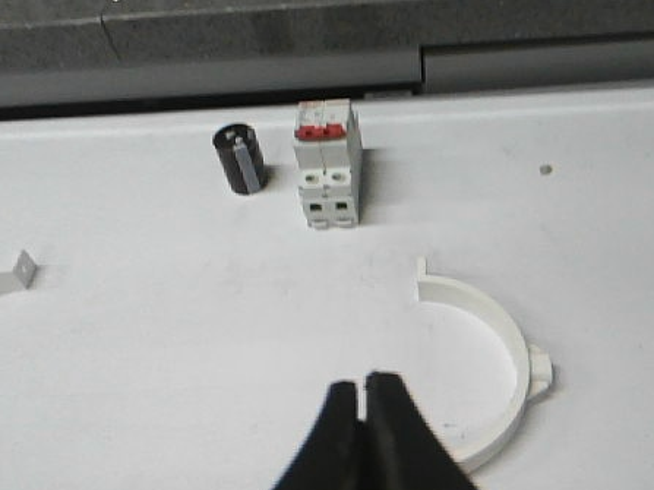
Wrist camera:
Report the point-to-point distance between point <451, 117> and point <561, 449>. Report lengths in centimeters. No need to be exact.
27 cm
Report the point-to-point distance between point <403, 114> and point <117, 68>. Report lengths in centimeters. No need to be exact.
23 cm
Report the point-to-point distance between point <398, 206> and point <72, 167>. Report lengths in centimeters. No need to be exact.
26 cm
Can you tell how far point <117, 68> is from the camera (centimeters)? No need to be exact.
58 cm
